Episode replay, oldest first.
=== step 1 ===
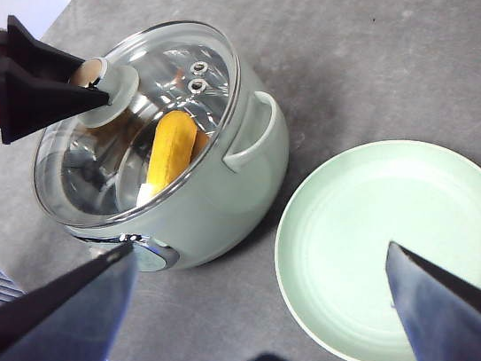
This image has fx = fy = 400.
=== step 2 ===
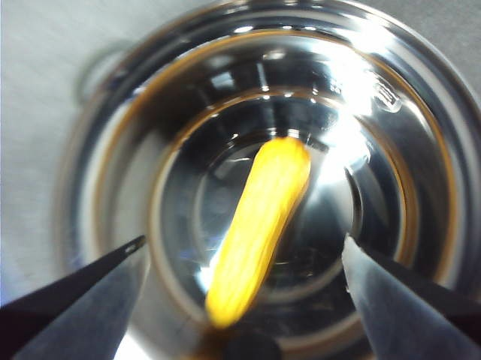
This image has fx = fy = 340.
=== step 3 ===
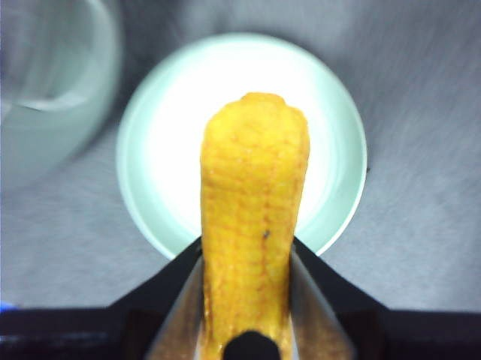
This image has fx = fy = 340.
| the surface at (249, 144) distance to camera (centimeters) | 9.5 |
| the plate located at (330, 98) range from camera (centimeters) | 27.4 |
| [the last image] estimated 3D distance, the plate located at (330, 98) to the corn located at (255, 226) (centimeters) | 20.3 |
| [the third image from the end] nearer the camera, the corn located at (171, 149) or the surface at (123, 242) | surface at (123, 242) |
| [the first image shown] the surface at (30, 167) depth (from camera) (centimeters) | 72.5 |
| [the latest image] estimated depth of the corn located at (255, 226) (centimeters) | 10.0 |
